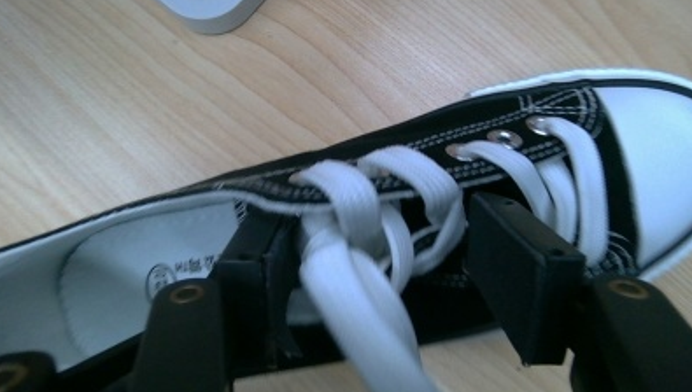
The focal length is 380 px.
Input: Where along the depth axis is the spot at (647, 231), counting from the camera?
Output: 5.3 inches
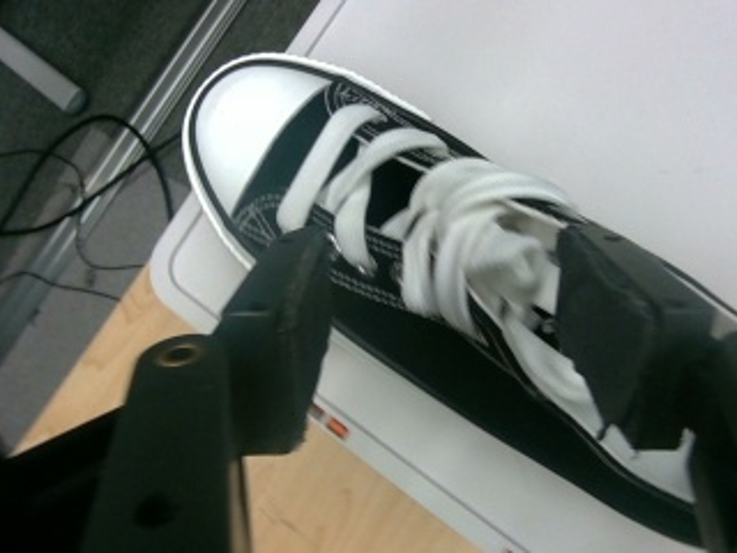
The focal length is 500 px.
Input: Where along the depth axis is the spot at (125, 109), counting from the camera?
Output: 53.4 inches
